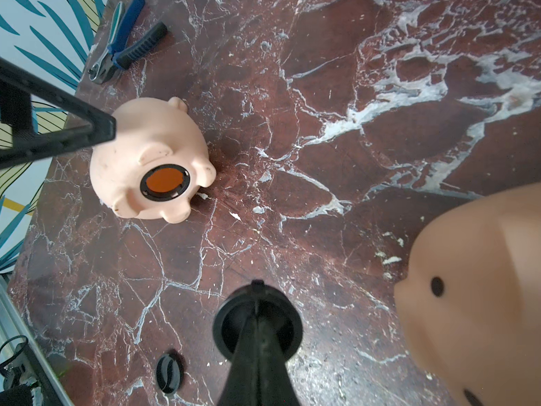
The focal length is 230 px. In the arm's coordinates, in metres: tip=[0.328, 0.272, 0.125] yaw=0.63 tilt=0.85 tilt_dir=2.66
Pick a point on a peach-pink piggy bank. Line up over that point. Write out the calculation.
Peach-pink piggy bank: pixel (504, 296)
Spot straight below the gripper: (319, 297)
Error right in the image: about 0.080 m
Error up in the image: about 0.015 m
Image right, in the arm's axes = (cos(yaw), sin(yaw)) = (cos(0.63), sin(0.63)) = (0.808, 0.589)
Image up, in the arm's axes = (-sin(yaw), cos(yaw)) = (-0.589, 0.808)
Move = error right * image right + error up * image up = 0.080 * (0.808, 0.589) + 0.015 * (-0.589, 0.808) = (0.056, 0.059) m
Goal = tip + move = (0.328, 0.272) + (0.056, 0.059) = (0.384, 0.331) m
Length of the move = sqrt(0.056^2 + 0.059^2) = 0.081 m
Lined up to begin with (within 0.02 m)? 0.081 >= 0.02, so no
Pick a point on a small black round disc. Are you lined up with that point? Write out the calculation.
Small black round disc: pixel (169, 374)
Spot straight below the gripper: (319, 297)
Error right in the image: about -0.161 m
Error up in the image: about -0.080 m
Image right, in the arm's axes = (cos(yaw), sin(yaw)) = (cos(0.63), sin(0.63)) = (0.808, 0.589)
Image up, in the arm's axes = (-sin(yaw), cos(yaw)) = (-0.589, 0.808)
Move = error right * image right + error up * image up = -0.161 * (0.808, 0.589) + (-0.080) * (-0.589, 0.808) = (-0.083, -0.159) m
Goal = tip + move = (0.328, 0.272) + (-0.083, -0.159) = (0.245, 0.113) m
Length of the move = sqrt((-0.083)^2 + (-0.159)^2) = 0.179 m
Lined up (within 0.02 m)? 0.179 >= 0.02, so no
